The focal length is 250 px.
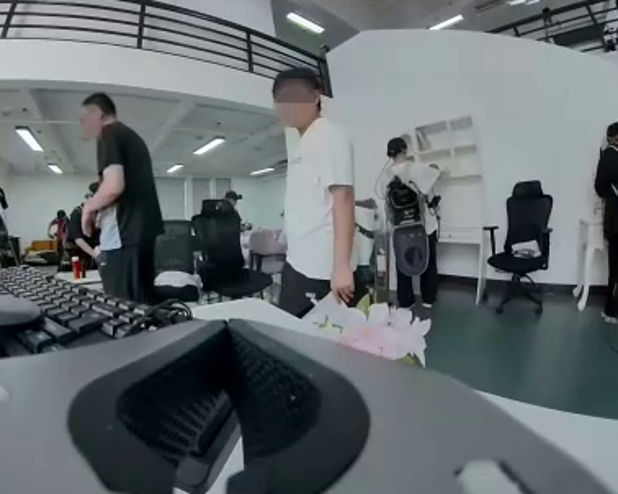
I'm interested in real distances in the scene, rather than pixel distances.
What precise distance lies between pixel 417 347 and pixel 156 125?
3.969 m

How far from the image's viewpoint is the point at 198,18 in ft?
6.583

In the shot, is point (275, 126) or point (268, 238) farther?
point (275, 126)

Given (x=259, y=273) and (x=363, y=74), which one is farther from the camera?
(x=363, y=74)

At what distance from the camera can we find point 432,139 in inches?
107.79

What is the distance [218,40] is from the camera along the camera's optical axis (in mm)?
2261

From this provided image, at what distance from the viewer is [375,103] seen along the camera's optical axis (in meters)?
3.098

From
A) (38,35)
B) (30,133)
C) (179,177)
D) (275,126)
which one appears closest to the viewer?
(38,35)

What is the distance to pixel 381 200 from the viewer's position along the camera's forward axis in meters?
3.309

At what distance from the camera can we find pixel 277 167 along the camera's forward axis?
6107 mm

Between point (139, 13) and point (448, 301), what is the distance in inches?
175.66

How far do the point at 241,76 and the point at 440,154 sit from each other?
247.9 cm

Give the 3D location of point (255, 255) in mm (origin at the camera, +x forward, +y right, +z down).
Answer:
(2298, -488, 92)

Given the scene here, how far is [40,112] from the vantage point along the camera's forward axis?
1451 millimetres

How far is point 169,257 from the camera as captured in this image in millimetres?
1872

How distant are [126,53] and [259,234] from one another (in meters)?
2.332

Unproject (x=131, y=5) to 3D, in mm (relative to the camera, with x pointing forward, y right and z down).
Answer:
(1398, -1745, -2627)

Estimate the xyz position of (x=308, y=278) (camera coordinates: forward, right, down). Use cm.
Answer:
(106.5, -0.2, 13.3)

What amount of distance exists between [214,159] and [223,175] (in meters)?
0.756

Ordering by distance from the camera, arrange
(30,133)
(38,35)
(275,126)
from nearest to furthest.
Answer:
(38,35) < (30,133) < (275,126)

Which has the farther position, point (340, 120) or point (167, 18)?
point (340, 120)

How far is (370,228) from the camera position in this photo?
3178 mm

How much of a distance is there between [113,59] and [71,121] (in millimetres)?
1546
